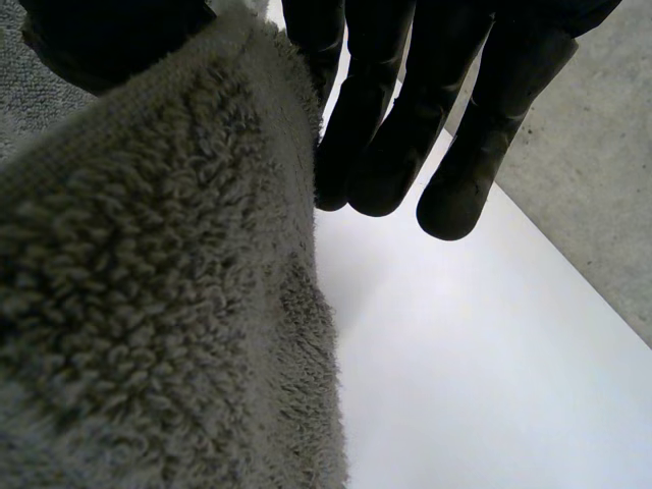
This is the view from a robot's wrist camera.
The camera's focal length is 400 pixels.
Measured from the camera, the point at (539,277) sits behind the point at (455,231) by 339 mm.
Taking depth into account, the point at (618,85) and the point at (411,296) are 400 mm apart.
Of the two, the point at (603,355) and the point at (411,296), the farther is the point at (603,355).
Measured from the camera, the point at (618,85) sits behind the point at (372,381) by 241 mm.
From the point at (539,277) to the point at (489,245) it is 77 mm.
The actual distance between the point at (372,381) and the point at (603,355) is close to 332 mm.
